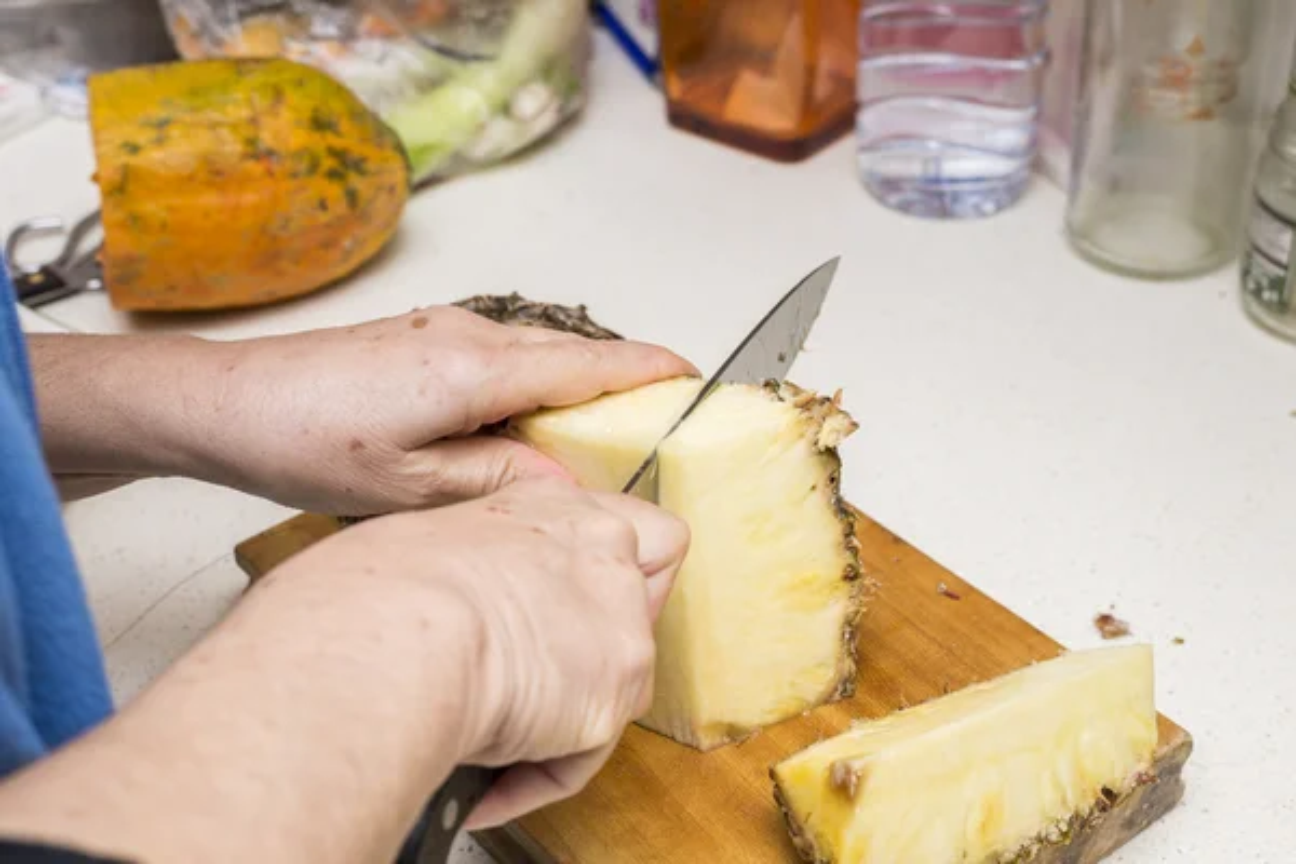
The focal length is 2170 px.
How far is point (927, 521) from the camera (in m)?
0.859
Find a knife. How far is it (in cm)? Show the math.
Location: (761, 351)
Edges: (623, 493), (839, 258)
Span in the image = √((839 - 623)² + (493 - 258)²) = 319 px
Physical span ≈ 11.4 cm
Distance = focal length × physical span / span in the image = 2170 × 11.4 / 319 = 77.5 cm
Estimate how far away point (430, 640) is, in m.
0.569
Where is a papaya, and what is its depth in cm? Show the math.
Location: (236, 184)
Edges: (98, 184), (409, 180)
Span in the image = √((409 - 98)² + (184 - 180)²) = 311 px
Physical span ≈ 14.0 cm
Distance = focal length × physical span / span in the image = 2170 × 14.0 / 311 = 97.7 cm
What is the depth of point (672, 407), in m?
0.726
